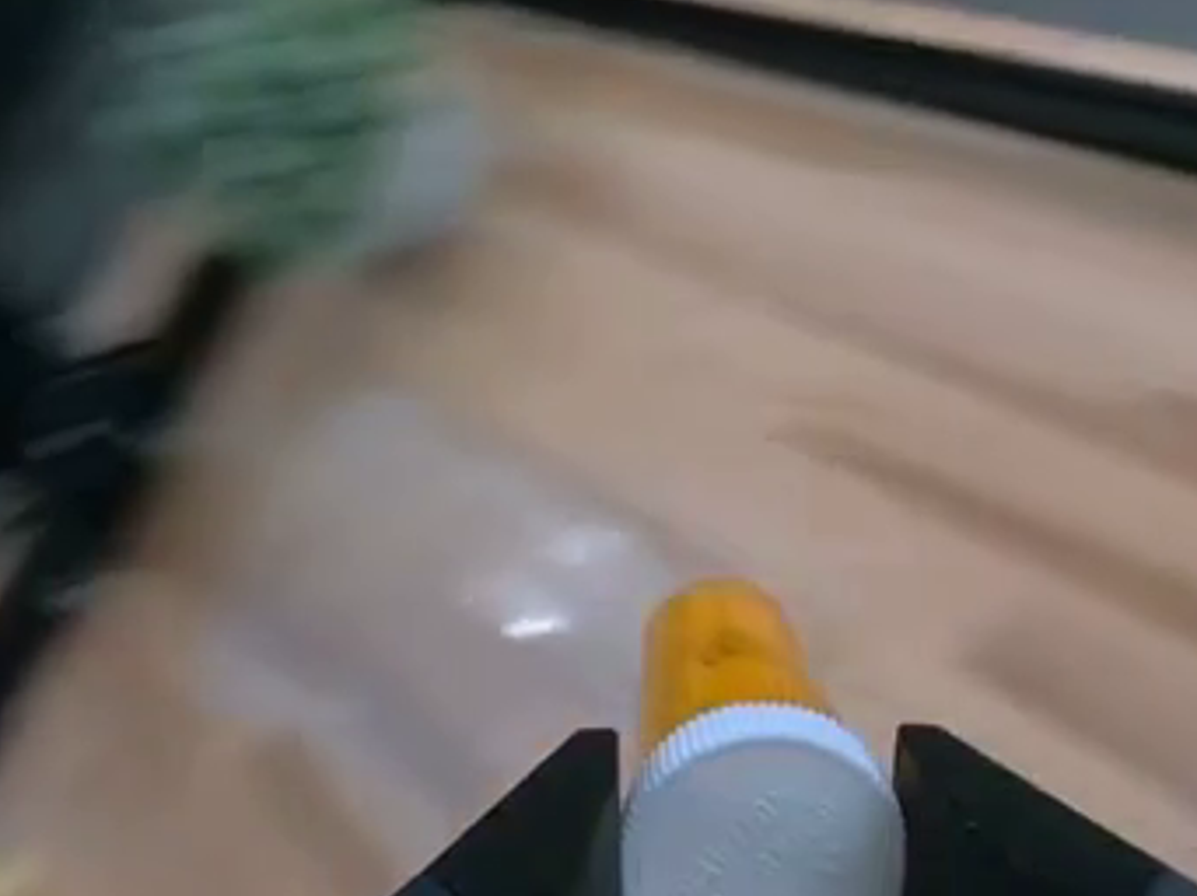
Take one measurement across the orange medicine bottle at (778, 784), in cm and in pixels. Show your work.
True size ≈ 2.1 cm
Edge pixels: (635, 784), (890, 784)
Apparent size = 890 - 635 = 255 px
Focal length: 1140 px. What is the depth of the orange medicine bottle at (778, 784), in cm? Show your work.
Depth = focal length · true size / apparent size = 1140 · 2.1 / 255 = 9.4 cm
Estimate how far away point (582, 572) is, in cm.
48.2
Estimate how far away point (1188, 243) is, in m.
0.378
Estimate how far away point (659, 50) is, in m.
0.553
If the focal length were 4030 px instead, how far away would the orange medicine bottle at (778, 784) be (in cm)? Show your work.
Depth = focal length · true size / apparent size = 4030 · 2.1 / 255 = 33.2 cm
